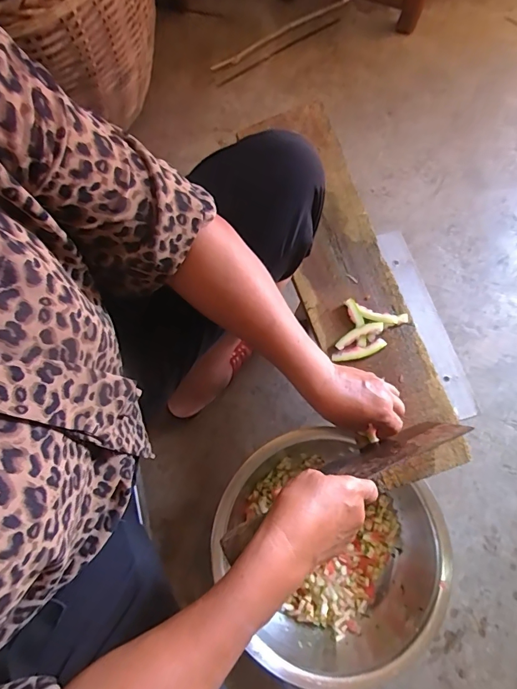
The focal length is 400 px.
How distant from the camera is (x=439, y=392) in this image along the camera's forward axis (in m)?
0.556

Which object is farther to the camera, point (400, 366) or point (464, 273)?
point (464, 273)

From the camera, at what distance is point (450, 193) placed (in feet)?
2.996

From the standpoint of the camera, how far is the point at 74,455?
280mm

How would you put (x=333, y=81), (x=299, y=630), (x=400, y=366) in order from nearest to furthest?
(x=400, y=366) → (x=299, y=630) → (x=333, y=81)

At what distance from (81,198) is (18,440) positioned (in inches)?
6.29

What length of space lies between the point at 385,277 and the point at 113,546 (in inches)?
19.47

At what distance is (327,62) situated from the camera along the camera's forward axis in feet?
3.317

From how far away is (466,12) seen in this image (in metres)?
1.091

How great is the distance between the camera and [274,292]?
1.349 ft

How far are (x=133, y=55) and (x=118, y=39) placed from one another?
0.189 feet

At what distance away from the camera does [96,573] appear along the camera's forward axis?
38.7cm

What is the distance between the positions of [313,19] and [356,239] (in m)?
0.848

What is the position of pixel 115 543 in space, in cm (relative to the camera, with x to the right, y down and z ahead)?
(-14.4, 20.1, 40.7)

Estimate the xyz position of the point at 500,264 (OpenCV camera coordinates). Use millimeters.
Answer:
(514, -169, 859)

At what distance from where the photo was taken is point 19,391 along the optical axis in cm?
22.5

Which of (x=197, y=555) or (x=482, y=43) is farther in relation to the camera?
(x=482, y=43)

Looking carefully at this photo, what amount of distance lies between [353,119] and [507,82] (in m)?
0.413

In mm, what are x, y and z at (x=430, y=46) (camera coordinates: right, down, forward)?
(447, -775, 1054)

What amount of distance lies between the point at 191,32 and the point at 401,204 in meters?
0.734

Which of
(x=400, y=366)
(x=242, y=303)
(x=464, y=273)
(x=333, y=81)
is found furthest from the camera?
(x=333, y=81)

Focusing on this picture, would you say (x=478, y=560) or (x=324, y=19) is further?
(x=324, y=19)

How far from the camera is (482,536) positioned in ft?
2.276
